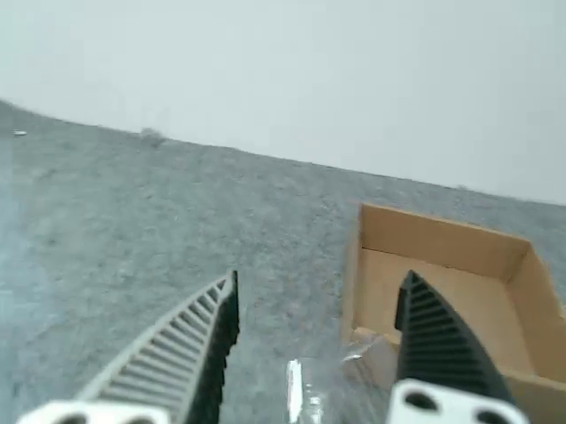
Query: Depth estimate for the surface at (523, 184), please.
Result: roughly 584 mm
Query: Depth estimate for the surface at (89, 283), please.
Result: roughly 360 mm
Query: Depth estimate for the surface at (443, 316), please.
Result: roughly 103 mm
